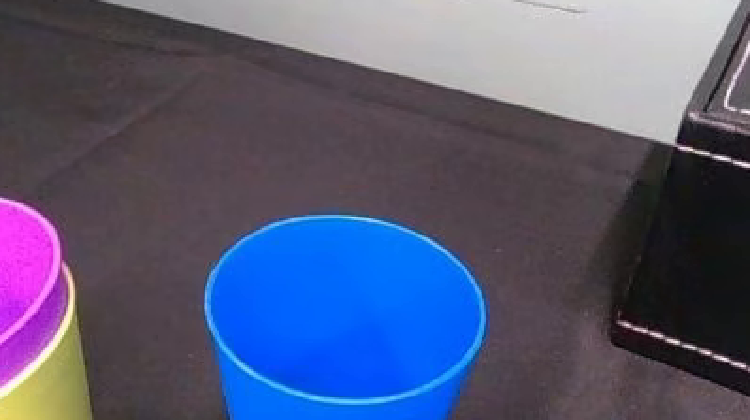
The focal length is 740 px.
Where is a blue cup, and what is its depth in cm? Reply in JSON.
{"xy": [345, 319], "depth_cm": 21.2}
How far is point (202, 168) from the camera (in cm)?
36.0
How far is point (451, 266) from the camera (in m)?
0.185
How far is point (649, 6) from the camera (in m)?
0.592
